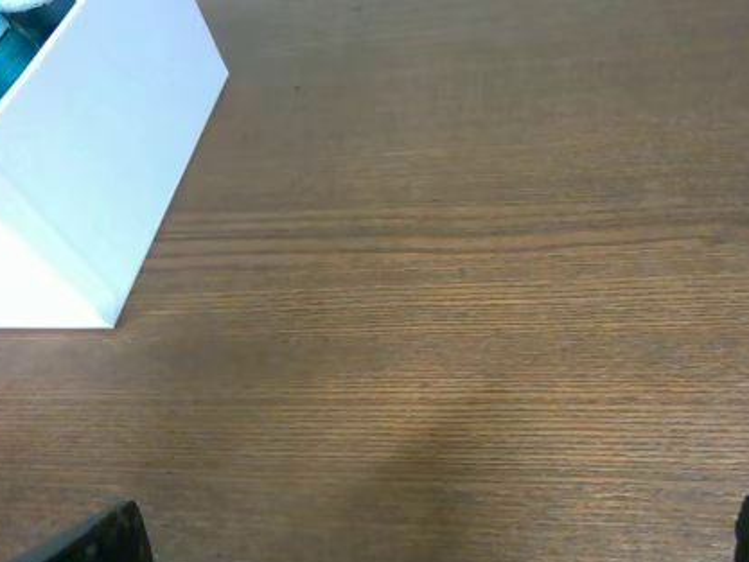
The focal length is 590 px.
To reach the square white cardboard container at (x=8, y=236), how far do I go left or right, up or down, forward or back? Use millimeters.
Left by 150 mm, up by 13 mm and forward by 127 mm
